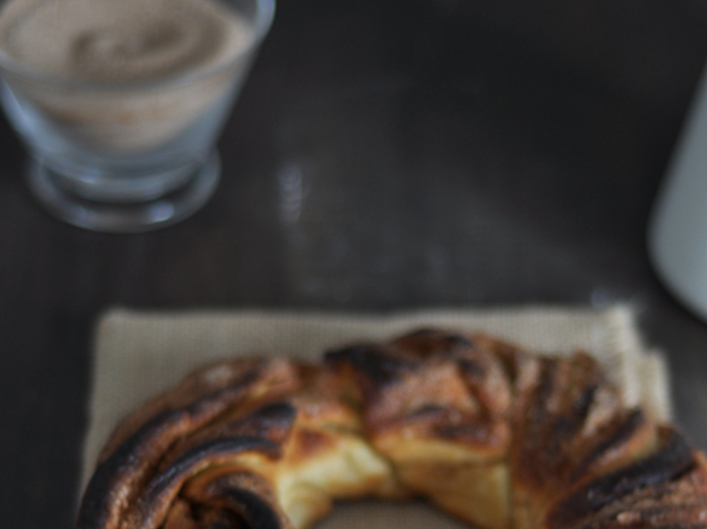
Input: Is the camera more than 40 cm away from the thick glass base of tumbler seen at (123, 209)? Write 1 for yes and 0 for no.
Output: 1
Input: what depth is the spot at pixel (298, 71) at
Tell me briefly.
Output: 92.7 cm from the camera.
Input: depth from camera for the spot at pixel (280, 380)
Tell me briefly.
Output: 69.5 cm.
Input: need distance the spot at pixel (666, 481) to the thick glass base of tumbler seen at (123, 209)
Tell me briefly.
Output: It comes to 32.0 cm.
